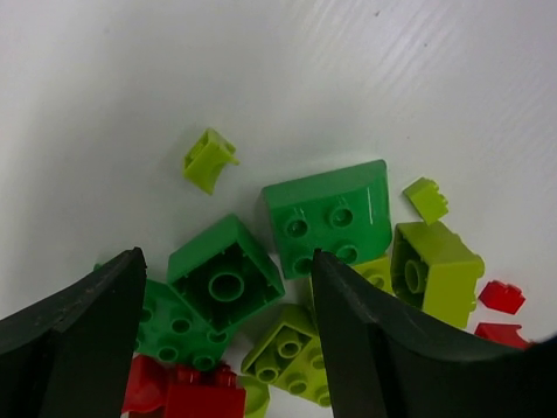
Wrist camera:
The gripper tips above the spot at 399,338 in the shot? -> yes
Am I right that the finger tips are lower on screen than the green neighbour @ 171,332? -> no
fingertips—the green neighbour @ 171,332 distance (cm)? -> 5.8
